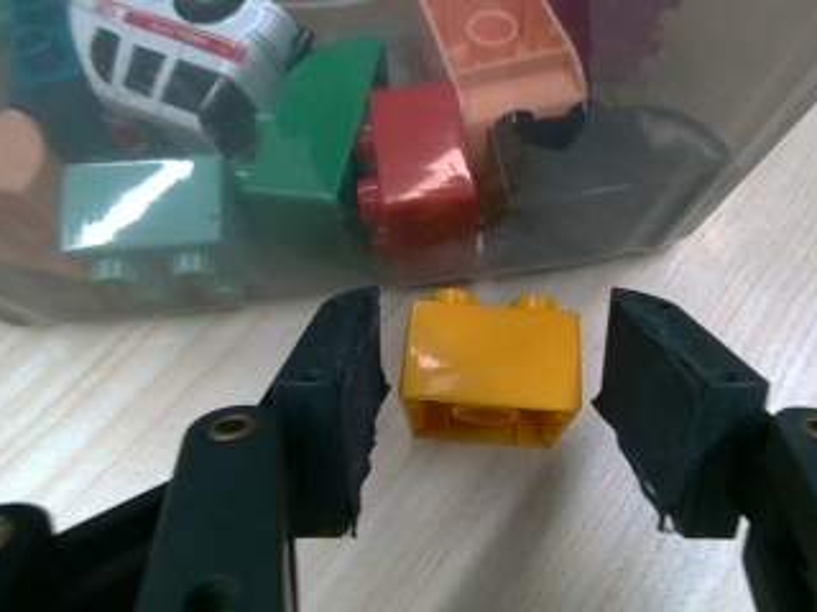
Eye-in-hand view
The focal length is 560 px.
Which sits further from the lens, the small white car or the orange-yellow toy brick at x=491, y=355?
the orange-yellow toy brick
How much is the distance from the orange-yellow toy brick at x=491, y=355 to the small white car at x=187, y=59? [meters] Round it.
~0.06 m
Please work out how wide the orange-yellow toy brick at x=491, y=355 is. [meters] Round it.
~0.03 m
